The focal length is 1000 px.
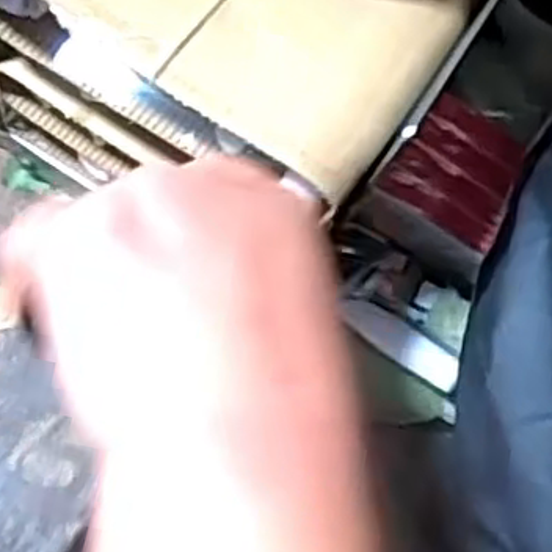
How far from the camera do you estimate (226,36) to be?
0.348 m

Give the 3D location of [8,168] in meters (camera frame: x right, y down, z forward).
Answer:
(-0.131, -0.053, 0.483)

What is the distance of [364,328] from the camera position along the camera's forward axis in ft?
1.498

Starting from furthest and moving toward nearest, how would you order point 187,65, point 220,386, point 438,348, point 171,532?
point 438,348, point 187,65, point 220,386, point 171,532

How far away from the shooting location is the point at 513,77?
0.486m

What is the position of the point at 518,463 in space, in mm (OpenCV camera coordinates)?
(80, 63, 343)

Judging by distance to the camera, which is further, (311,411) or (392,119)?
(392,119)

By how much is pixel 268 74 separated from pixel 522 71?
18.6 centimetres

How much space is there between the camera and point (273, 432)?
0.207m

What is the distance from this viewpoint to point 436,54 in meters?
0.361

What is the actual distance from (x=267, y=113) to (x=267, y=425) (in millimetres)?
160

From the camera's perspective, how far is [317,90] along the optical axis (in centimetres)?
35.0

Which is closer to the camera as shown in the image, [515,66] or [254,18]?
[254,18]

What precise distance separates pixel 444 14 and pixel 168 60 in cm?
10.0

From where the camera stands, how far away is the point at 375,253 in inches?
19.51

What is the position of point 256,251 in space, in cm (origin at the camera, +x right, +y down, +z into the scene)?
(-0.5, -0.6, 24.6)

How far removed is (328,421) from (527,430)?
143 mm

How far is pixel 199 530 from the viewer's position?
0.186 metres

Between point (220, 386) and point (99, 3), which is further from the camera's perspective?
point (99, 3)

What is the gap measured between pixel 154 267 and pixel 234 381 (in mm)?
34

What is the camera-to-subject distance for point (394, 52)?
14.15 inches

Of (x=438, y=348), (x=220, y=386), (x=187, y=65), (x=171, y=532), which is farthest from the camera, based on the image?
(x=438, y=348)
